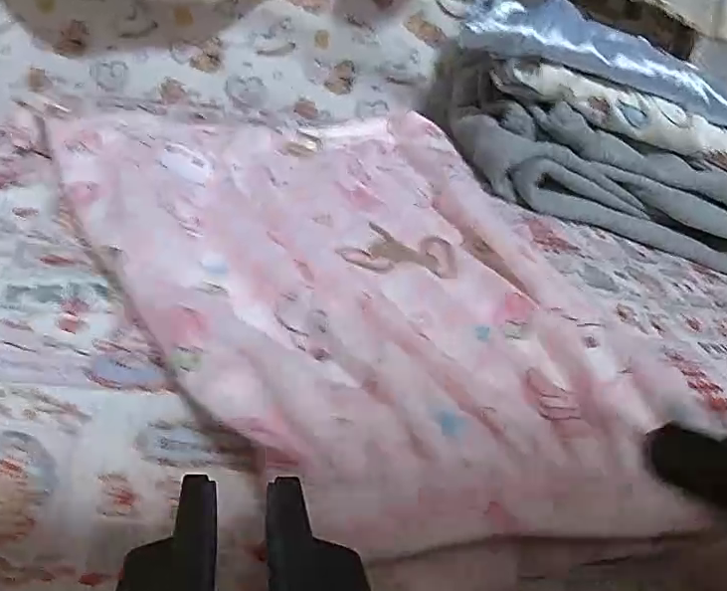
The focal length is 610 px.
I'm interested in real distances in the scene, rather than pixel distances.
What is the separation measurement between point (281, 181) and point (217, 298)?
0.399ft

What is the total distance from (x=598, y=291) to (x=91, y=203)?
0.274m

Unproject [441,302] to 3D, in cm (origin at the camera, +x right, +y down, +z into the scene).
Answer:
(2.9, 0.3, 22.4)

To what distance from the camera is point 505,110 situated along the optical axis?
490 mm

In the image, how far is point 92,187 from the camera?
25.1 centimetres

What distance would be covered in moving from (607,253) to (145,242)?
1.058 ft

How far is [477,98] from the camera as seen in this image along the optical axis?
1.796 feet

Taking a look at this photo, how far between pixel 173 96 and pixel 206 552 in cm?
52.5

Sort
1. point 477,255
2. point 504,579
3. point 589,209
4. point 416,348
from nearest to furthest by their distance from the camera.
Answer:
point 504,579, point 416,348, point 477,255, point 589,209

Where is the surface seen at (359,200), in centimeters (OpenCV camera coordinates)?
(-0.1, -4.7, 30.4)

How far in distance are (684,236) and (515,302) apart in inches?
12.82

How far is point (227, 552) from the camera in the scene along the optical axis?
13.8 centimetres

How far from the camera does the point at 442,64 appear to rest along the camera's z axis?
594mm

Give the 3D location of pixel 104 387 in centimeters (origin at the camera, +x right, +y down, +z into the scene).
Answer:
(-7.6, 2.7, 16.8)

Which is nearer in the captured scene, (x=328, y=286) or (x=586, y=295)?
(x=328, y=286)

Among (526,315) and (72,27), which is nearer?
(526,315)

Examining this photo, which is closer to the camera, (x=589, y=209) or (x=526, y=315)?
(x=526, y=315)

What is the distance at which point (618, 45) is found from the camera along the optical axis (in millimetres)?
450

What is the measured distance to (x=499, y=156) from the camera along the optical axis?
45.9 cm

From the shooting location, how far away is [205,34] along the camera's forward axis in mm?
520

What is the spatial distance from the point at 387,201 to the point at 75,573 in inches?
9.39

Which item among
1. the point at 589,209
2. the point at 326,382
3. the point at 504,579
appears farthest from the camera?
the point at 589,209

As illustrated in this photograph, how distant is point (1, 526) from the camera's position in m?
0.121
